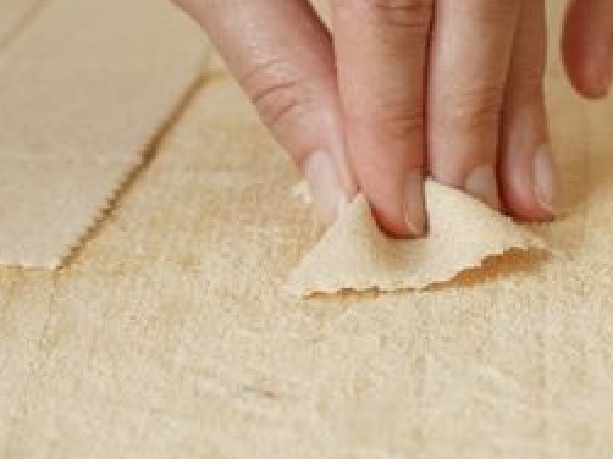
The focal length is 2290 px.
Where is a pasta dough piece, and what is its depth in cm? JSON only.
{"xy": [409, 257], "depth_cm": 47.6}
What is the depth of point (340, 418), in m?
0.429
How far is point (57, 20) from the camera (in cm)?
61.2
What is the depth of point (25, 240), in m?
0.494
